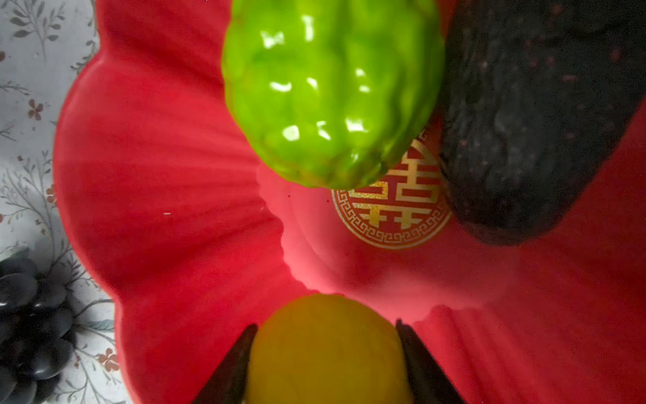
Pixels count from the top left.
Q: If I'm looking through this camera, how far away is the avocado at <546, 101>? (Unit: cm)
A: 6.6cm.
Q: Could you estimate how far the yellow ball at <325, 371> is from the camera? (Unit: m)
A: 0.068m.
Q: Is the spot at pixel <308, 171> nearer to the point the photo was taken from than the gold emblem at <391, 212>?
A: Yes.
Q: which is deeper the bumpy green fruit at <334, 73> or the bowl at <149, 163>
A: The bowl.
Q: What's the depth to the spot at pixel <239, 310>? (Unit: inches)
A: 5.1in.
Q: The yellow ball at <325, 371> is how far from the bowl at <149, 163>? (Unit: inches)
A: 4.2in.
